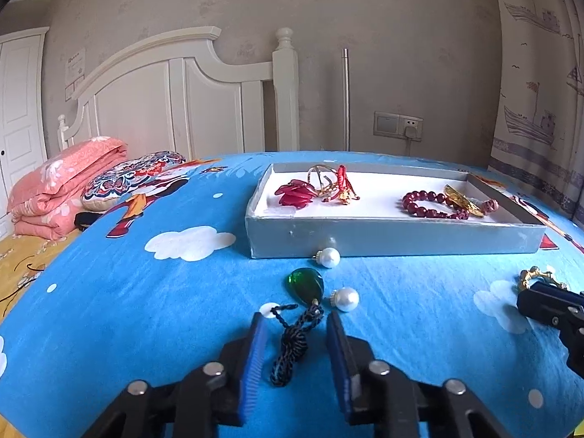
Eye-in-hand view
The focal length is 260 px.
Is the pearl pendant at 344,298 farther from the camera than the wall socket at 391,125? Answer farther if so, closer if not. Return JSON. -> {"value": "closer"}
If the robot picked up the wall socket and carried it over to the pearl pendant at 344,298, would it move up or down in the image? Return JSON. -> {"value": "down"}
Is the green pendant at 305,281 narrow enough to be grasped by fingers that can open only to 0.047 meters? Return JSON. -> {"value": true}
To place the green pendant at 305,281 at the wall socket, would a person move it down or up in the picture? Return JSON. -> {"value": "up"}
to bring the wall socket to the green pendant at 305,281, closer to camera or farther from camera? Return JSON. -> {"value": "closer"}
